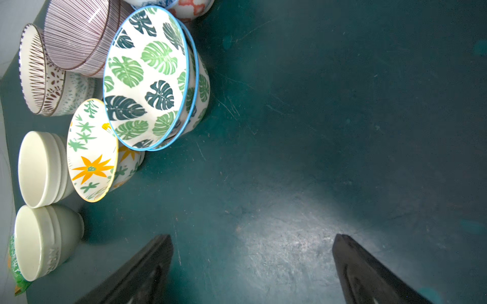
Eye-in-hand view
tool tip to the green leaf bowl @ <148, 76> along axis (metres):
0.16
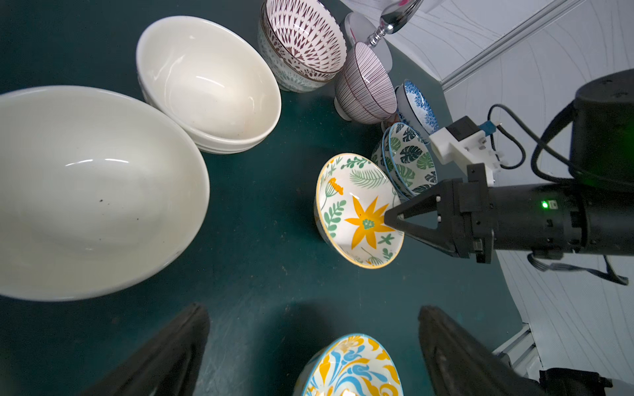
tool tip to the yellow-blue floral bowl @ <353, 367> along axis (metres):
0.06
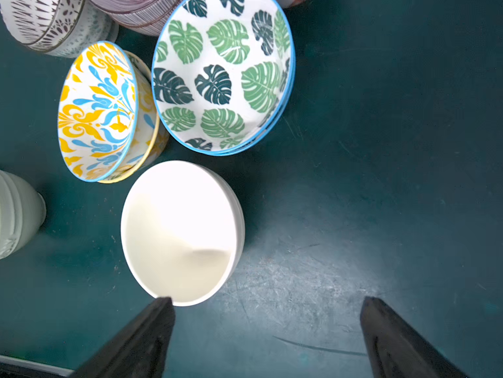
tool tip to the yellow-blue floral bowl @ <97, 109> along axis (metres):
0.20
